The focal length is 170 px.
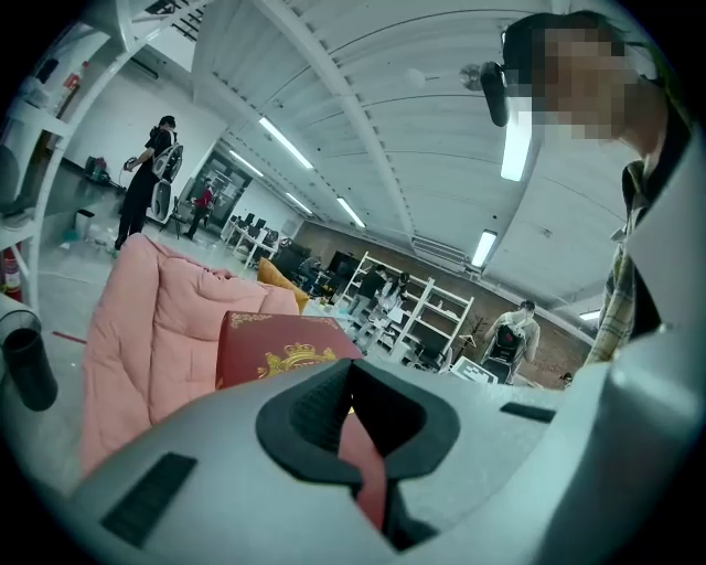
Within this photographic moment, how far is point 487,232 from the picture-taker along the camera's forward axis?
6.174 ft

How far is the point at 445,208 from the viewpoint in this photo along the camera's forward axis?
8.268ft

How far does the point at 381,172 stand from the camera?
232.9cm

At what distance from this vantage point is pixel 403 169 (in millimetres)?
2222

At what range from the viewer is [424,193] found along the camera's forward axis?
2496mm

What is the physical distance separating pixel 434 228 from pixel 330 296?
3.024m

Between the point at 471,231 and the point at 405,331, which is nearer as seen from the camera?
the point at 471,231

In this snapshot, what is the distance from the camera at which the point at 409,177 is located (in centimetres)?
230.7

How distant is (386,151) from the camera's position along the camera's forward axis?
6.679 ft

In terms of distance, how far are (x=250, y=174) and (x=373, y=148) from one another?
14.060ft

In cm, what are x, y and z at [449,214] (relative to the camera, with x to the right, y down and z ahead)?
(173.3, -117.4, 261.0)

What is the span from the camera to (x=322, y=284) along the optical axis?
449.7cm

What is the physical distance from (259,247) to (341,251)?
221.1 centimetres

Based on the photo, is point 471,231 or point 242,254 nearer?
point 471,231

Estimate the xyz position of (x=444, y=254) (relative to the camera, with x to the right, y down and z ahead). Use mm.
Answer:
(2159, -613, 3607)

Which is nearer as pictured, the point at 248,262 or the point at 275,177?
the point at 248,262

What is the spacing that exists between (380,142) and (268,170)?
12.708 feet

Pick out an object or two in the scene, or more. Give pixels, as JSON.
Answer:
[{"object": "chair", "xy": [145, 321]}, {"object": "book", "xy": [276, 347]}]
